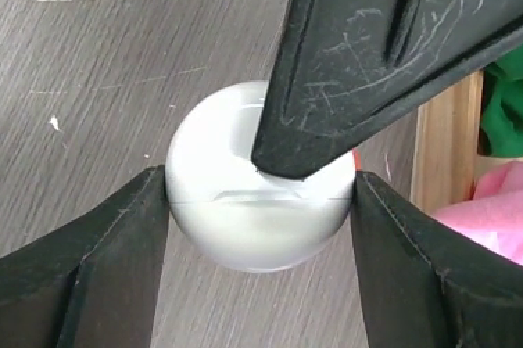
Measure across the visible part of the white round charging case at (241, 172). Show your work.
Real size ≈ 4.7 cm
Edge pixels: (182, 123), (325, 243)
Size in the image = √((325 - 182)² + (243 - 123)²) = 187 px
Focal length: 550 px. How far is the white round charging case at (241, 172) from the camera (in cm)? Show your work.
Distance = focal length × real size / size in the image = 550 × 4.7 / 187 = 13.8 cm
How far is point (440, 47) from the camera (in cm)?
11.4
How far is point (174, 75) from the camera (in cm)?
33.9
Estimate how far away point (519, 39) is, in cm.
11.0
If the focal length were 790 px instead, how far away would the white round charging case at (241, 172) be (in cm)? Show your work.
Distance = focal length × real size / size in the image = 790 × 4.7 / 187 = 19.9 cm
